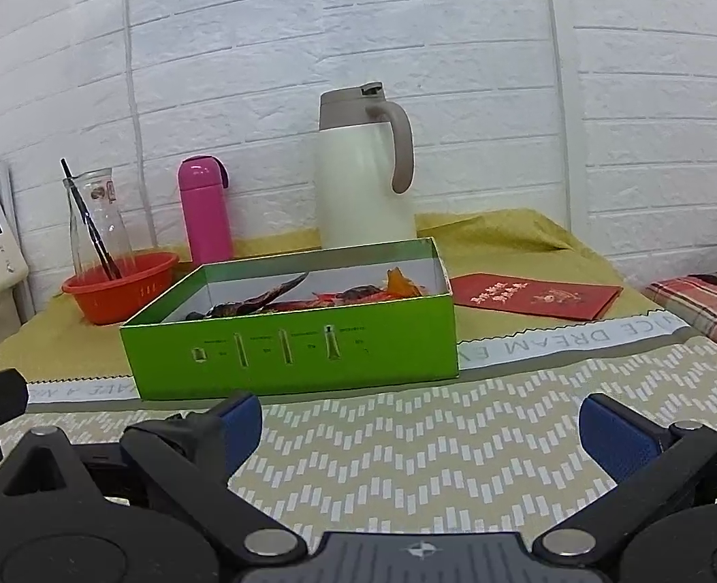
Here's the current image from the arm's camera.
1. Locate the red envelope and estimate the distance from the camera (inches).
<534, 296>, 20.8 in
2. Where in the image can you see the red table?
Not in this picture
